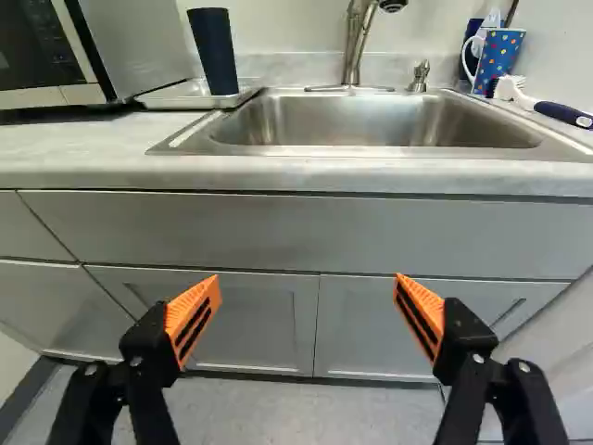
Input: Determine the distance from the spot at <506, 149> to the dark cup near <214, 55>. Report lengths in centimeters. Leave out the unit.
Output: 57.0
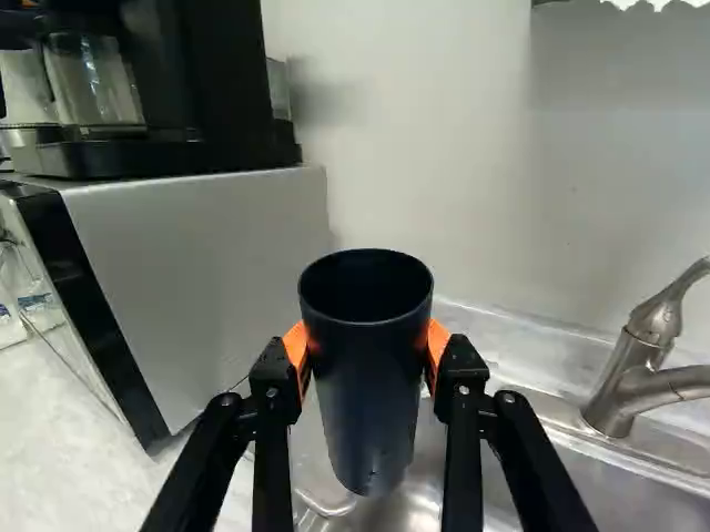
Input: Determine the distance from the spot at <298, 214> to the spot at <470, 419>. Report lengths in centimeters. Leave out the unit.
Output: 39.1
